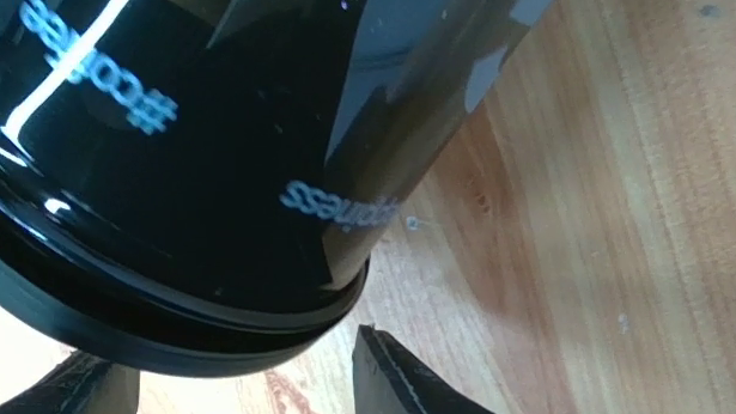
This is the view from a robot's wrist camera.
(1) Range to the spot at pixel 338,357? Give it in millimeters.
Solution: 185
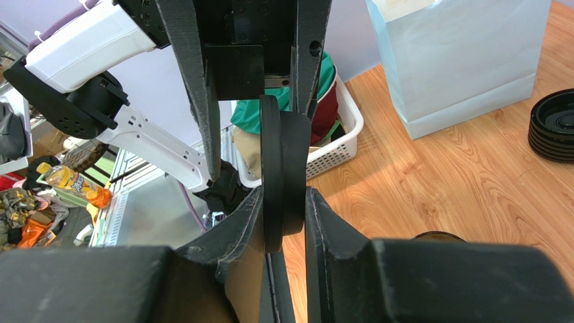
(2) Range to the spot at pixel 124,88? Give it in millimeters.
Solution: 740
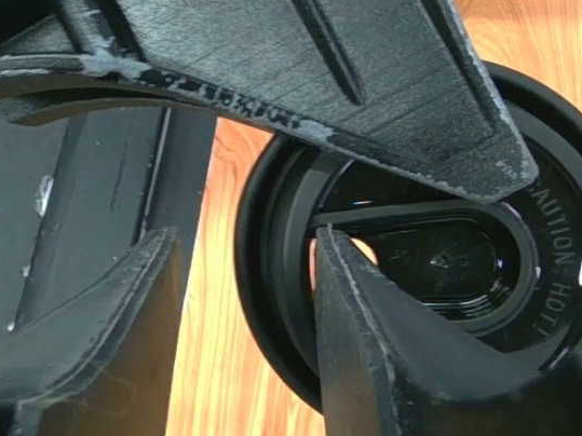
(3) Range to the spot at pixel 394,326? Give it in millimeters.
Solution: 95
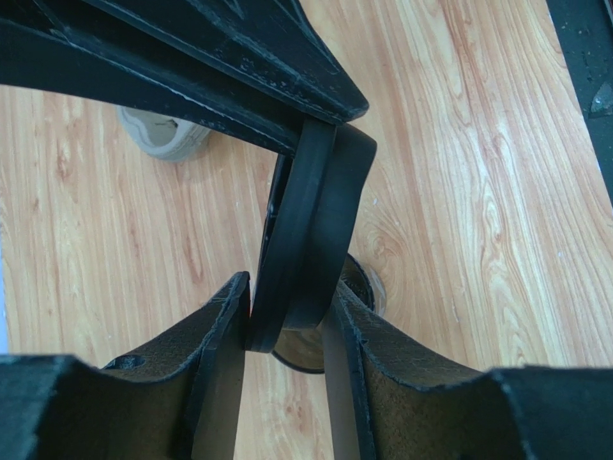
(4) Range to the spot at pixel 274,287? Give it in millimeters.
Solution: 106
